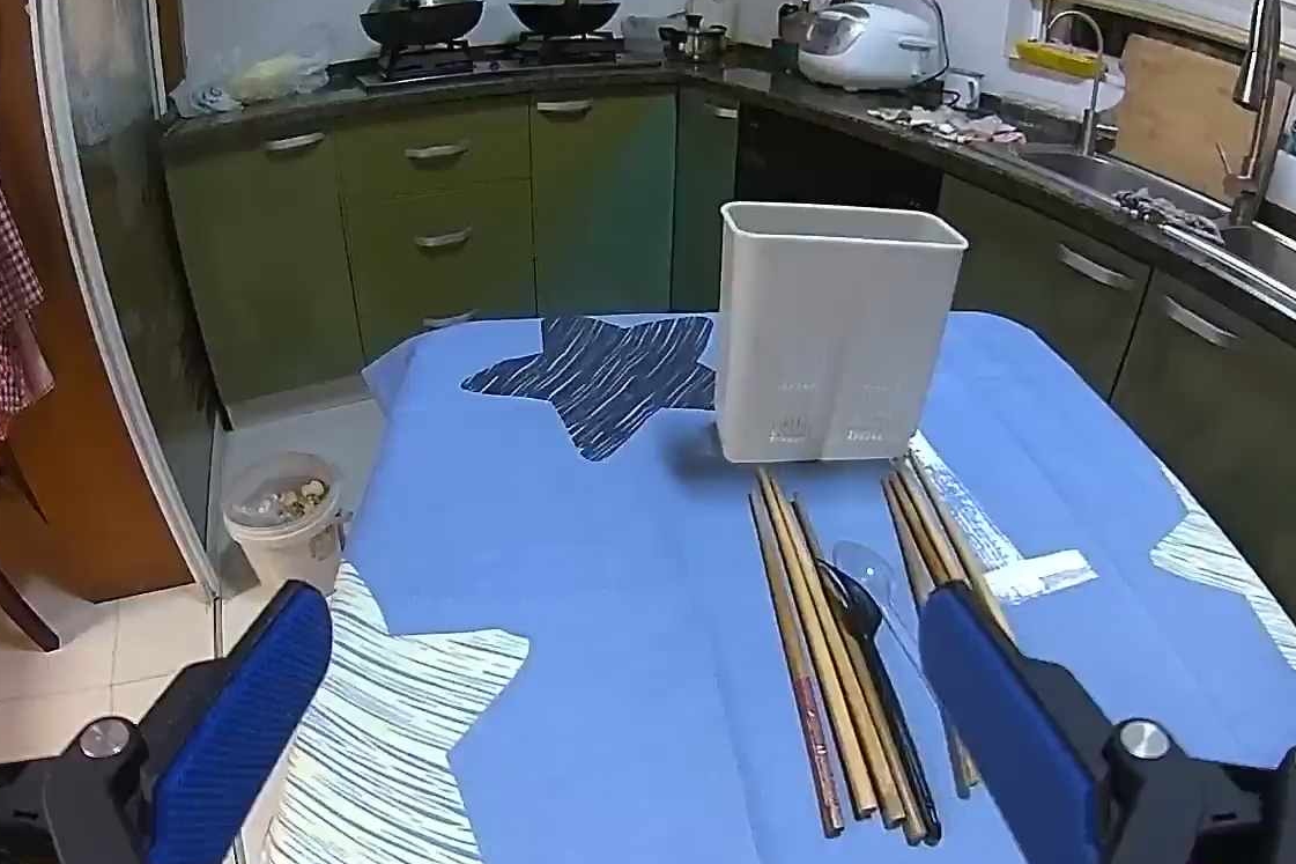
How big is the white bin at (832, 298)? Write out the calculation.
Physical span ≈ 16.3 cm
Edges: (836, 458), (845, 207)
Apparent span = sqrt((845 - 836)^2 + (458 - 207)^2) = 251 px
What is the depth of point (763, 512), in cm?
41.9
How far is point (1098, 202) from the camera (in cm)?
80.7
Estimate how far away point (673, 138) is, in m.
1.79
